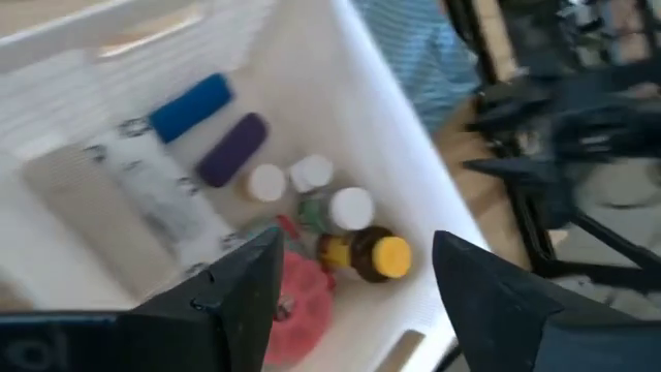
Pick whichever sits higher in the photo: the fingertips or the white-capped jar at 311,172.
the white-capped jar at 311,172
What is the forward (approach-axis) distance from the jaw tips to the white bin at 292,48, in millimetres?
around 300 millimetres
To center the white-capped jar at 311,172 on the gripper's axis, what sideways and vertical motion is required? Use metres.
left: 0.039 metres and down: 0.069 metres
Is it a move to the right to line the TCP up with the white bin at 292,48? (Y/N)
N
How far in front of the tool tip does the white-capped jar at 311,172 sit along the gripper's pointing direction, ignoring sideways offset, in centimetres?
around 31.0 centimetres
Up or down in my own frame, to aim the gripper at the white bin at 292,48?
up
